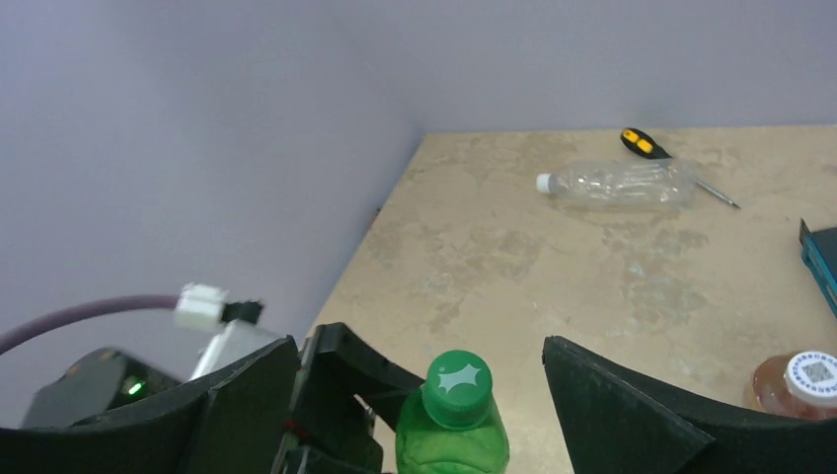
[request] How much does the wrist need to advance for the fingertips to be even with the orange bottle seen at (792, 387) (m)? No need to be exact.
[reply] ~0.05m
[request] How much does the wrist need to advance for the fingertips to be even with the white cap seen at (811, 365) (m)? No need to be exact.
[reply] ~0.06m
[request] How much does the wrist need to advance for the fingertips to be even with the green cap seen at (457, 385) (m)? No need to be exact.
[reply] ~0.01m
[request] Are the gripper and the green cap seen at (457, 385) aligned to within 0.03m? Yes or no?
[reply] no
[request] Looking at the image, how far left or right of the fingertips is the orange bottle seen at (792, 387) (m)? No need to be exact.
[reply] right 0.24m
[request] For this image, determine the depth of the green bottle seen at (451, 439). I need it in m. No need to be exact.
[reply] ~0.20m
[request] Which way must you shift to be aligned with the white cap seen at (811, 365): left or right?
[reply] right
